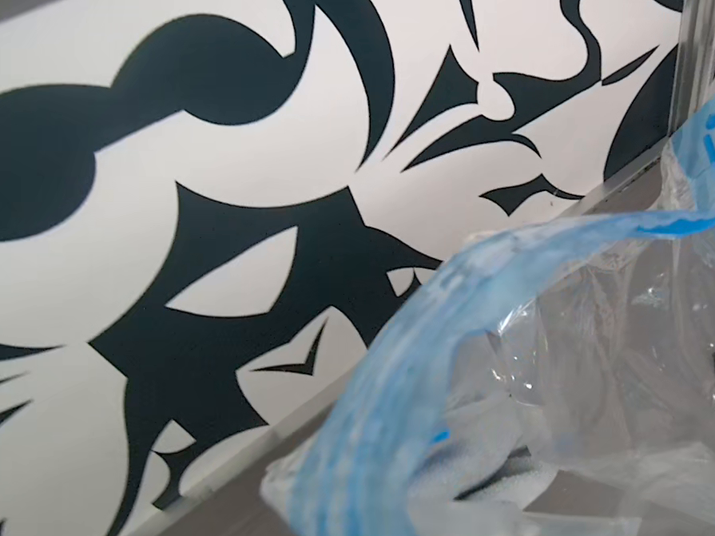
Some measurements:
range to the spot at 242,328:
0.552 m
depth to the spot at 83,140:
0.424 m
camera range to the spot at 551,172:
0.651 m
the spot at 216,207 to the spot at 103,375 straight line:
0.159 m
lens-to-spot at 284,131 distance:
0.484 m
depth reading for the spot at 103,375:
0.509 m
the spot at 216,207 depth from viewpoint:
0.487 m
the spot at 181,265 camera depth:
0.496 m
